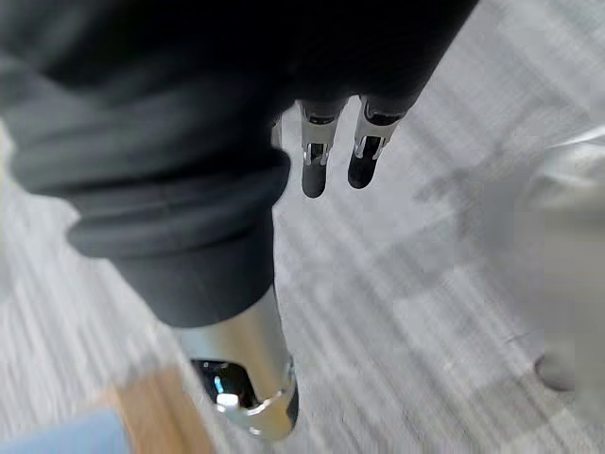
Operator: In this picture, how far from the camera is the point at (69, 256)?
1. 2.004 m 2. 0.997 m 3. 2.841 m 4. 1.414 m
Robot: 2. 0.997 m
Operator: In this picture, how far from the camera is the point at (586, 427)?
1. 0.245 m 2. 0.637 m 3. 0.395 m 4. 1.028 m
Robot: 3. 0.395 m
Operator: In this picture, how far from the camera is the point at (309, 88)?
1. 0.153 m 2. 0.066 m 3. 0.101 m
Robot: 2. 0.066 m
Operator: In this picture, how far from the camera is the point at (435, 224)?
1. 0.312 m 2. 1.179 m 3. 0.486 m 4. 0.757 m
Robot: 3. 0.486 m
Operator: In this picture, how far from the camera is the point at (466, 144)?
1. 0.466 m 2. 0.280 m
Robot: 1. 0.466 m
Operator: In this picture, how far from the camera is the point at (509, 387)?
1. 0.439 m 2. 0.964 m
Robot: 1. 0.439 m
